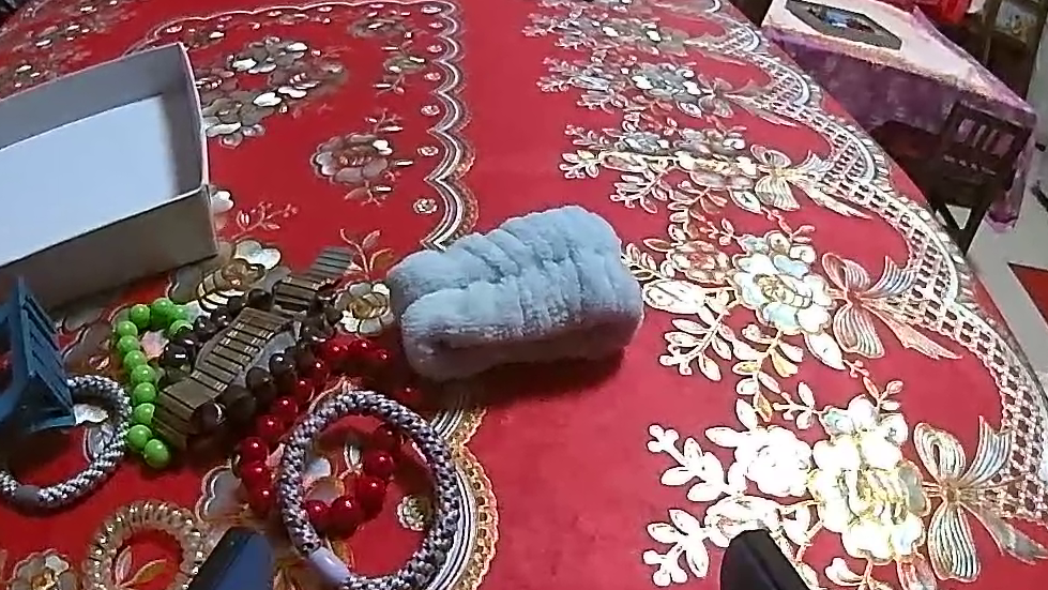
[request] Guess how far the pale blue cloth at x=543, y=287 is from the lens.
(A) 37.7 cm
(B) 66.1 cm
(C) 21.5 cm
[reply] C
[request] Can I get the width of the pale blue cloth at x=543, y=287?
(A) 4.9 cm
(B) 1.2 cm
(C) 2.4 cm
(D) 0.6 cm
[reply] A
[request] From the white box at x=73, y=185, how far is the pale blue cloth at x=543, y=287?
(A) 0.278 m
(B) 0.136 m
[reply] A
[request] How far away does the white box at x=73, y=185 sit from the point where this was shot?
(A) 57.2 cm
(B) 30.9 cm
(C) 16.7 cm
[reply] B
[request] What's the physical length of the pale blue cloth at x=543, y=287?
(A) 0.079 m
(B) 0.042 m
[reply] A
